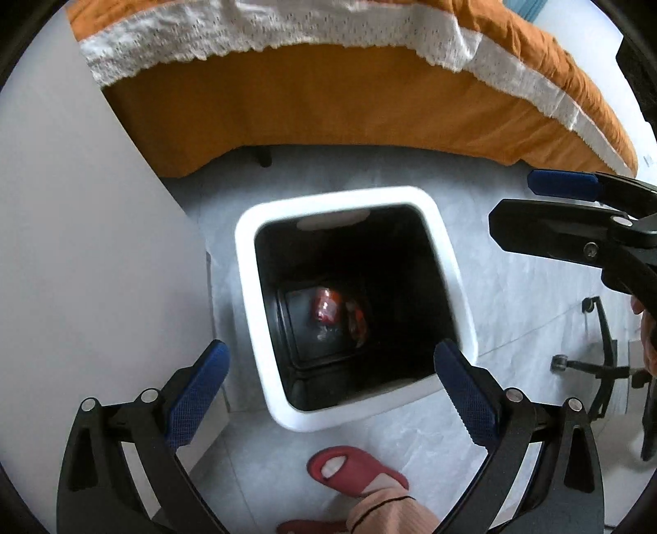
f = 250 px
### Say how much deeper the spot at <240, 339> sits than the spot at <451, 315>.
24.5 centimeters farther.

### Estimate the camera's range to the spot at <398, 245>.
It's about 33.0 centimeters away.

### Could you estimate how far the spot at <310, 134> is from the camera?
It's about 43.9 centimeters away.

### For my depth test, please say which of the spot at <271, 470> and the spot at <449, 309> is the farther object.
The farther one is the spot at <271, 470>.

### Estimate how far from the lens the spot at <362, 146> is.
Around 63.0 centimeters.

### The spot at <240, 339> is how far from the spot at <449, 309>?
The distance is about 40.0 centimeters.

